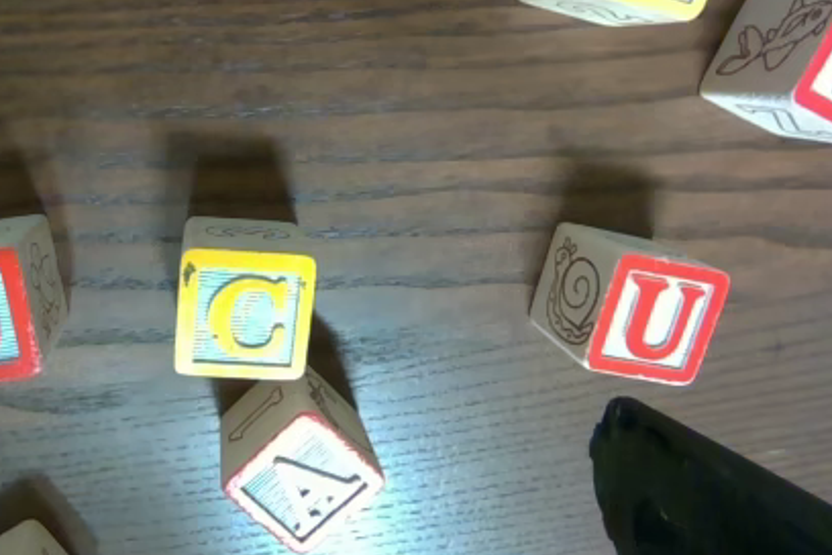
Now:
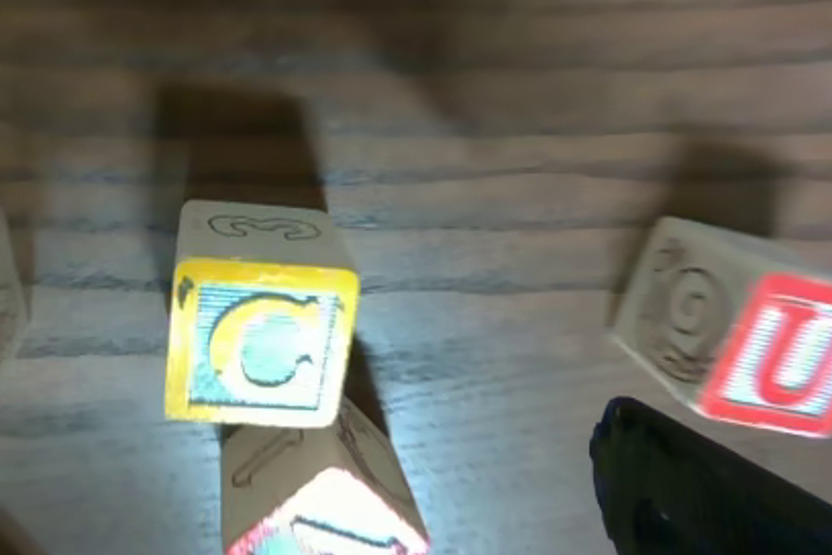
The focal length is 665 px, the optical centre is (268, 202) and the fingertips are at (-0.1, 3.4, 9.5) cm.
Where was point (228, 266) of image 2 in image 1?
[220, 254]
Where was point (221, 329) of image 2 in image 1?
[215, 303]
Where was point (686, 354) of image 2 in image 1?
[575, 323]
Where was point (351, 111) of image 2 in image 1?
[313, 146]
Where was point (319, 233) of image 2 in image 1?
[288, 235]
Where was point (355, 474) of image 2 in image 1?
[322, 421]
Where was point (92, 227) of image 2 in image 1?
[118, 240]
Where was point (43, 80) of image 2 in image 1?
[83, 129]
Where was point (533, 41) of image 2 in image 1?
[447, 90]
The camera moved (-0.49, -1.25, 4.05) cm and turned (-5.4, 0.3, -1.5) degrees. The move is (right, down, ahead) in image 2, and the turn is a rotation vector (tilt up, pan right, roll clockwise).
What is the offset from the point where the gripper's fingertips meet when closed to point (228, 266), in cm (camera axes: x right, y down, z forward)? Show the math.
Same point in image 1: (220, 254)
Lens distortion: small
Without the rotation = (220, 254) rotated by (5.4, -0.3, 1.5) degrees = (216, 190)
Parallax in y = 190 - 266 = -76 px
Pixels from centre = 190 - 202 = -12 px
Depth = (focal length * move down - pixels from centre * move ahead) / parallax = (665 * (-1.25) - (-12) * 4.05) / (-76) = (-831.25 - (-48.6)) / (-76) = -782.65 / (-76) = 10.3 cm
Right of the camera = (x - centre x) * depth / focal length = (228 - 268) * 10.3 / 665 = -0.6 cm
Down from the camera = (y - centre y) * depth / focal length = (266 - 202) * 10.3 / 665 = 1.0 cm
Offset = (right, down, depth) - fingertips = (-0.6, 1.0, 10.3) - (-0.1, 3.4, 9.5) = (-0.5, -2.4, 0.8) cm
Between the fingers? no
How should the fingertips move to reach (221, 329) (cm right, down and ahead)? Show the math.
Same point in image 1: (215, 303)
Lens distortion: small
Without the rotation = (215, 303) rotated by (5.4, -0.3, 1.5) degrees = (210, 238)
Parallax in y = 238 - 329 = -91 px
Pixels from centre = 238 - 202 = 36 px
Depth = (focal length * move down - pixels from centre * move ahead) / parallax = (665 * (-1.25) - 36 * 4.05) / (-91) = (-831.25 - 145.8) / (-91) = -977.05 / (-91) = 10.7 cm
Right of the camera = (x - centre x) * depth / focal length = (221 - 268) * 10.7 / 665 = -0.8 cm
Down from the camera = (y - centre y) * depth / focal length = (329 - 202) * 10.7 / 665 = 2.0 cm
Offset = (right, down, depth) - fingertips = (-0.8, 2.0, 10.7) - (-0.1, 3.4, 9.5) = (-0.7, -1.4, 1.2) cm
Between the fingers? no
